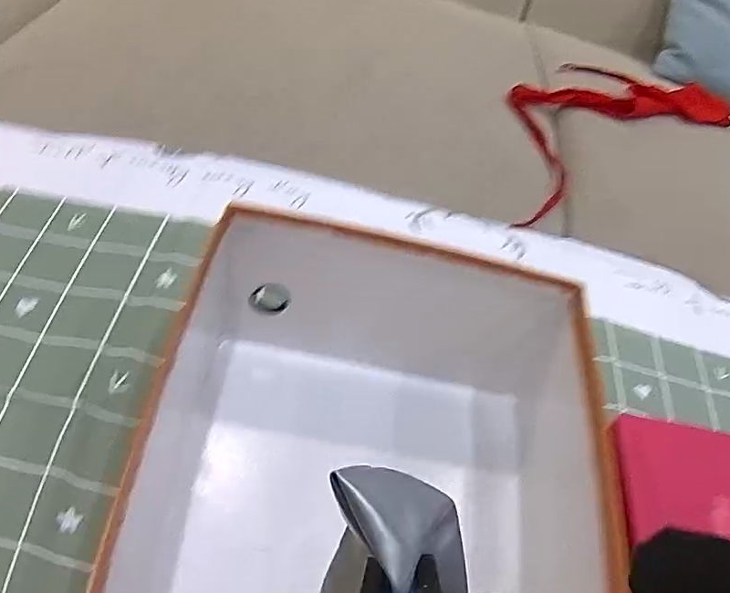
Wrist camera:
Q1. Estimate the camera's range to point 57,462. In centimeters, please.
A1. 35.9 centimeters.

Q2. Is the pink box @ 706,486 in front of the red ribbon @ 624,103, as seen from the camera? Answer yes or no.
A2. Yes.

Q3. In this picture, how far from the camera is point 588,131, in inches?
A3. 31.2 inches.

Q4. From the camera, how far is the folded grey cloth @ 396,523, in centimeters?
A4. 12.0 centimeters.

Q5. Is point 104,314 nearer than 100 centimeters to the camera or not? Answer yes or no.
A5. Yes.

